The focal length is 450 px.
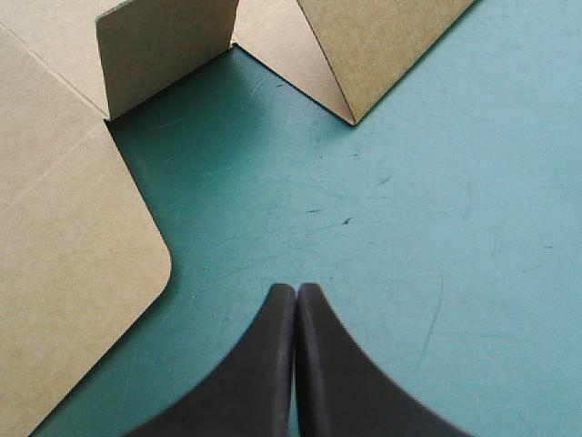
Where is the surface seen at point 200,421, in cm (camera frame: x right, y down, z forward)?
(-1.2, 3.0, 6.2)

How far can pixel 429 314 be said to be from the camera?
0.221 meters

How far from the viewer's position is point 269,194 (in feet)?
0.828

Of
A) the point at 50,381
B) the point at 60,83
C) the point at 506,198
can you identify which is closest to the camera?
the point at 50,381

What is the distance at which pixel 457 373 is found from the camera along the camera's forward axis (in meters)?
0.209

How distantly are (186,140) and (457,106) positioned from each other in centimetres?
16.3

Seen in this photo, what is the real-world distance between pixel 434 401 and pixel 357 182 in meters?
0.115

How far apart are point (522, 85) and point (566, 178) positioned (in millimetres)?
64

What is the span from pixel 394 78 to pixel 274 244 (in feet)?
0.421

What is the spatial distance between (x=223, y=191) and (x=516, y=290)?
16.0 centimetres

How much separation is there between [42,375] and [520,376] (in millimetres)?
222

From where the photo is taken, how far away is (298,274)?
0.762ft

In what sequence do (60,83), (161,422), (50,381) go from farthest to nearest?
(60,83)
(50,381)
(161,422)

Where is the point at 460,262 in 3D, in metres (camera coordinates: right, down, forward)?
(0.087, 0.033, 0.231)

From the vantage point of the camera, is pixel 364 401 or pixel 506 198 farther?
pixel 506 198

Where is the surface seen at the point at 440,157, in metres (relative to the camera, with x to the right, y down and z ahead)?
(0.086, -0.022, 0.256)

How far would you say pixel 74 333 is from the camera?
22.2cm

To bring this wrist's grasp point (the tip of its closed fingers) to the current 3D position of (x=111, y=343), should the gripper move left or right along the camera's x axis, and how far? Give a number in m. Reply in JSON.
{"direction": "left", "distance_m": 0.088}

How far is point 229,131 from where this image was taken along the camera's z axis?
271 millimetres

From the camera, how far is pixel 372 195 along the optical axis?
24.9cm

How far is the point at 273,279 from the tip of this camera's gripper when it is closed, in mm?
110

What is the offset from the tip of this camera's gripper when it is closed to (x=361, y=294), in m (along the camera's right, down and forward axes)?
(0.035, 0.017, 0.104)

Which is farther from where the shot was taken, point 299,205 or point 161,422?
point 299,205

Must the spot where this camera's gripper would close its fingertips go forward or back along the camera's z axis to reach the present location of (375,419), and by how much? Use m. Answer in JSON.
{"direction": "back", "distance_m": 0.059}

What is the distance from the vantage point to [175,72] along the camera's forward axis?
27.5 centimetres

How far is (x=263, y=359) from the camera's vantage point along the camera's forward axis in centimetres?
8.2
